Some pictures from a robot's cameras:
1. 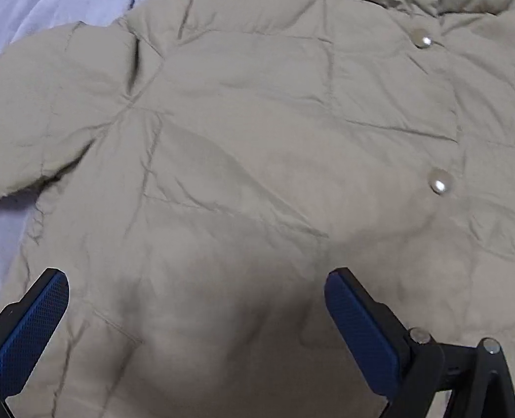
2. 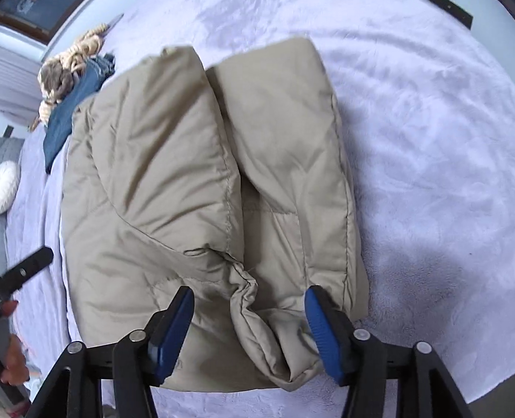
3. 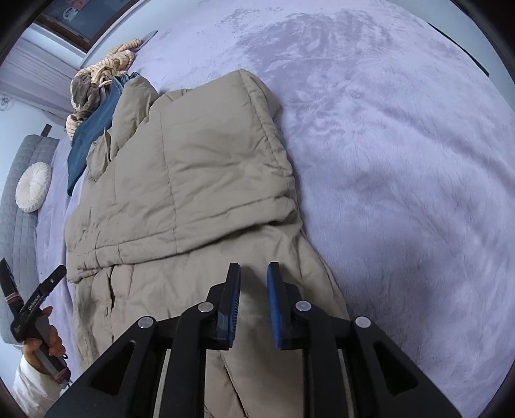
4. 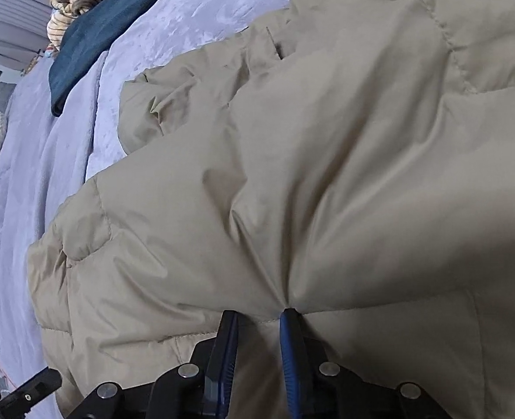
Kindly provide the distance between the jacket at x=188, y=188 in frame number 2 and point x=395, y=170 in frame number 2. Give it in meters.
Just about 0.173m.
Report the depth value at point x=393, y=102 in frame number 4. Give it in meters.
It's roughly 0.103m from the lens.
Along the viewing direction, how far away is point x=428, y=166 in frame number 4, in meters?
0.097m.
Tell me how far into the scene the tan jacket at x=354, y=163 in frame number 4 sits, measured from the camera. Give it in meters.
Looks like 0.105m.
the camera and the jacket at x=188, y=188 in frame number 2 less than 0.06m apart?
no
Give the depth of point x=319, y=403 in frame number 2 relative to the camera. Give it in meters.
Maybe 0.147m.
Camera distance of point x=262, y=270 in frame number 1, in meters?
I'd estimate 0.172m.
